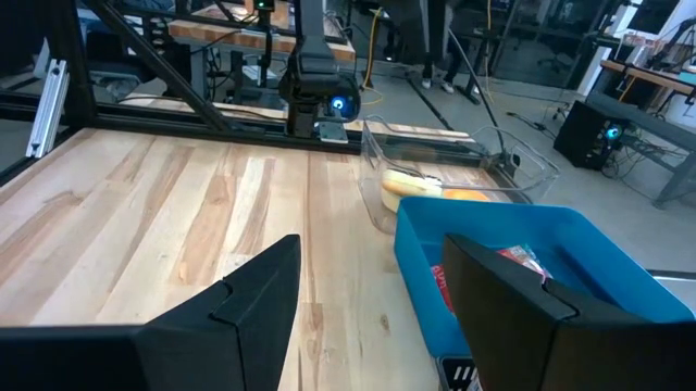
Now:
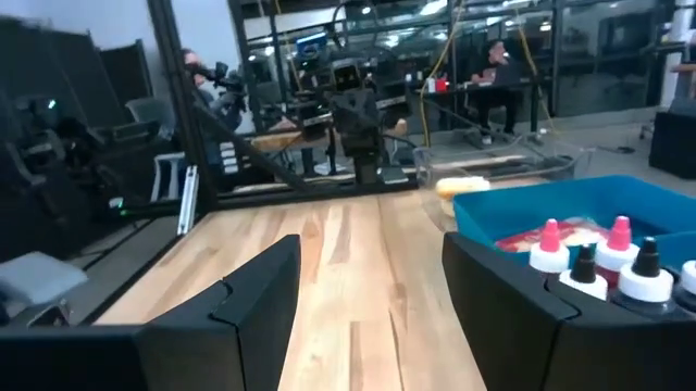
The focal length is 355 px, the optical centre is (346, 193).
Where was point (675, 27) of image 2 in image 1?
[616, 22]
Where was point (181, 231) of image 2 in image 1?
[31, 153]
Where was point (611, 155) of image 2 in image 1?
[527, 128]
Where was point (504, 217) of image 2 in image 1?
[446, 229]
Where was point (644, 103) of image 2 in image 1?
[565, 85]
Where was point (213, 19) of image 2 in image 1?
out of view
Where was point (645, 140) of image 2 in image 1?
[556, 121]
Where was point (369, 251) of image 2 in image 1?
hidden
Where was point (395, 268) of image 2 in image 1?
[315, 278]
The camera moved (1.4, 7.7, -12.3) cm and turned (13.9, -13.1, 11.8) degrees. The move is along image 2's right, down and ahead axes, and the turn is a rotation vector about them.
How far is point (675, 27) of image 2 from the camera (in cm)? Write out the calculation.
Match in image 1: (616, 22)
Lens distortion: small
With the camera's turn undone = (616, 22) rotated by (-13.9, 13.1, -11.8) degrees = (689, 32)
Shift in x = 689 - 675 = 14 px
Pixels from centre = 689 - 346 = 343 px
Depth = (focal length * move right - pixels from centre * move ahead) / shift = (355 * 1.4 - 343 * (-12.3)) / 14 = (497 - (-4218.9)) / 14 = 4715.9 / 14 = 336.8 cm
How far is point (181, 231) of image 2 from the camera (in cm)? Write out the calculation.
Match in image 1: (31, 153)
Lens distortion: small
With the camera's turn undone = (31, 153) rotated by (-13.9, 13.1, -11.8) degrees = (155, 288)
Shift in y = 288 - 231 = 57 px
Pixels from centre = 288 - 193 = 95 px
Depth = (focal length * move down - pixels from centre * move ahead) / shift = (355 * 7.7 - 95 * (-12.3)) / 57 = (2733.5 - (-1168.5)) / 57 = 3902 / 57 = 68.5 cm
